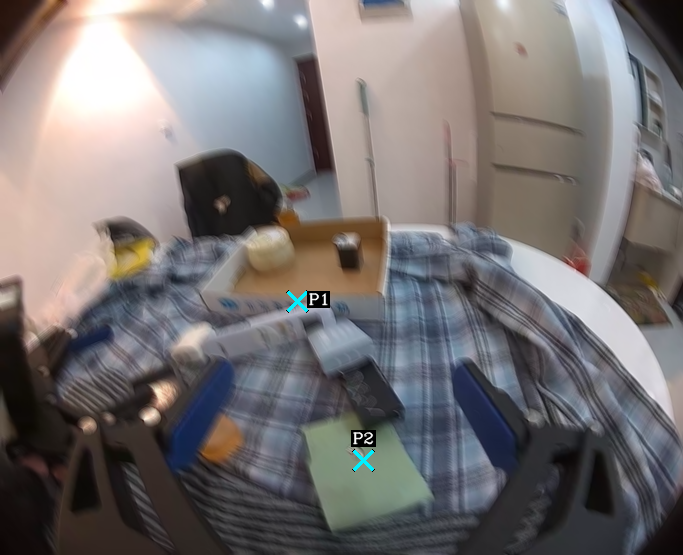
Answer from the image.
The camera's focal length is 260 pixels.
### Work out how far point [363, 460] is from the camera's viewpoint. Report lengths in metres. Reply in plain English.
I'd say 0.157 metres.

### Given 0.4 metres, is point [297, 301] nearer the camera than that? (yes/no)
Yes.

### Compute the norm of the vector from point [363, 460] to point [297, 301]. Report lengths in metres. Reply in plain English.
Straight line: 0.176 metres.

